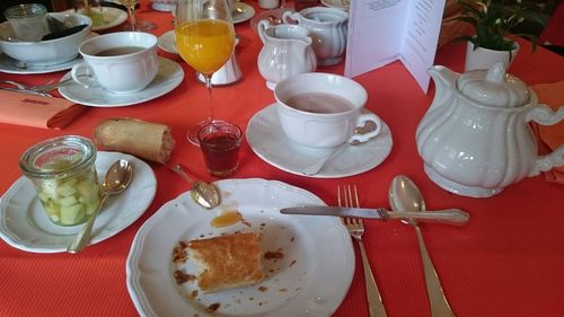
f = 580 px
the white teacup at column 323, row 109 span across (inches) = 3.4
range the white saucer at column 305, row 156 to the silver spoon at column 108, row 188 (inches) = 8.4
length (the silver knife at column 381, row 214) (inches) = 7.1
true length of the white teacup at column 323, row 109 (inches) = 5.0
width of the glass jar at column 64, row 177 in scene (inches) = 3.3
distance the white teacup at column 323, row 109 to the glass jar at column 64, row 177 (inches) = 11.5
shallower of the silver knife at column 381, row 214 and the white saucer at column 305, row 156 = silver knife
